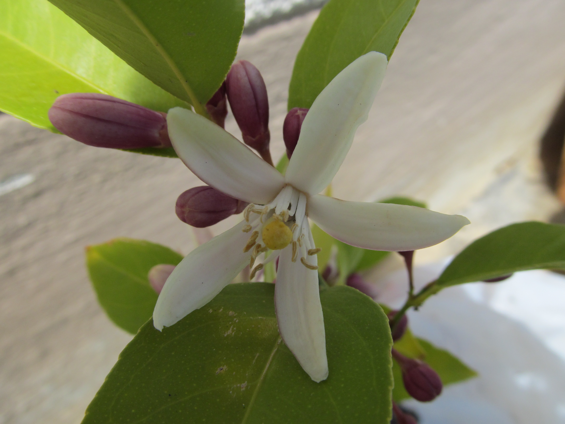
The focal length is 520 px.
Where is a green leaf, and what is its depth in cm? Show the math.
Location: (127, 278)
Edge pixels: (125, 329), (129, 239)
Apparent size = √((129 - 125)² + (329 - 239)²) = 90 px
Physical size ≈ 2.1 cm
Depth = focal length · physical size / apparent size = 520 · 2.1 / 90 = 12.1 cm
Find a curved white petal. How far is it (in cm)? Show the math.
Location: (382, 224)
Edge pixels: (309, 216), (468, 223)
Apparent size = √((468 - 309)² + (223 - 216)²) = 159 px
Physical size ≈ 2.1 cm
Depth = focal length · physical size / apparent size = 520 · 2.1 / 159 = 6.9 cm
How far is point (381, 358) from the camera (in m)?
0.07
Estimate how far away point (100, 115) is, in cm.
7.3
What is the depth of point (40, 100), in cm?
8.0
